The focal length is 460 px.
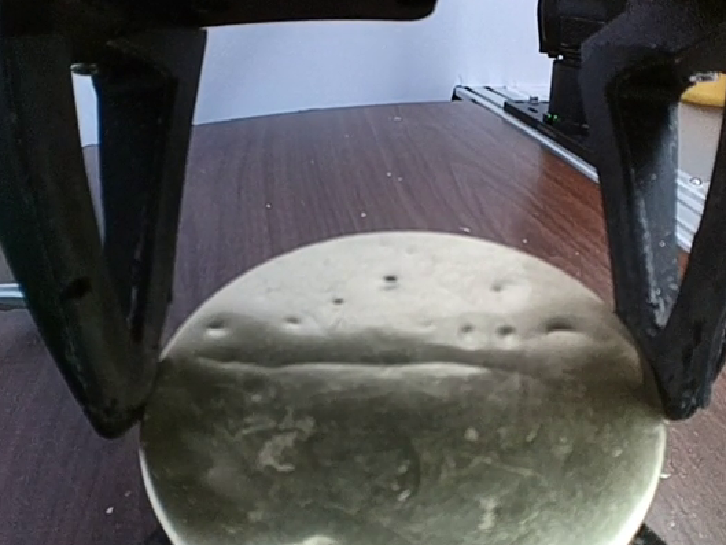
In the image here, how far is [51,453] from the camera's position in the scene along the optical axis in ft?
0.417

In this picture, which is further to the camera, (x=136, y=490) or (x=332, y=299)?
(x=136, y=490)

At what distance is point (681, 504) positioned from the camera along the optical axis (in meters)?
0.101

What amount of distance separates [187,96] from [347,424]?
2.74 inches

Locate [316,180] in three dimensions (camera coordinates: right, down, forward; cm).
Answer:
(-3.2, -6.1, 30.5)

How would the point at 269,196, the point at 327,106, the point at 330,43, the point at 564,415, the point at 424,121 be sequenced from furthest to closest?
the point at 327,106 → the point at 330,43 → the point at 424,121 → the point at 269,196 → the point at 564,415

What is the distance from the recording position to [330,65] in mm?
495

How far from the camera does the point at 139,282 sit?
0.240 ft

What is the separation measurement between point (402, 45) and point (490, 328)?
1.681 feet

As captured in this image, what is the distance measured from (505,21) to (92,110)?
532 millimetres

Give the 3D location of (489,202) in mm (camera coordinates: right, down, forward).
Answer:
(76, -42, 269)

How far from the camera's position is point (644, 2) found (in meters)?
0.058

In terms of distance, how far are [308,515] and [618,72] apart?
0.084m

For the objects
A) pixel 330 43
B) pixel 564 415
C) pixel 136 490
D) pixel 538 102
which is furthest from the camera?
pixel 330 43

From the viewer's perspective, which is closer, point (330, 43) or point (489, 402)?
point (489, 402)

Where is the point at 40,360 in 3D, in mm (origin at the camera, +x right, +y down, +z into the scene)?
(-141, 38, 166)

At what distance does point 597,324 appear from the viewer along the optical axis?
2.80 inches

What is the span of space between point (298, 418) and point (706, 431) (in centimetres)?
14.1

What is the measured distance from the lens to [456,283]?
83 millimetres

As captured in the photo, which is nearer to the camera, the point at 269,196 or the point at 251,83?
the point at 269,196

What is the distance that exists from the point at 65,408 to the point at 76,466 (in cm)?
2.9

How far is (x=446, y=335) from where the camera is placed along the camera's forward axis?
2.88 inches

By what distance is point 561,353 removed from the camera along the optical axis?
0.221 feet
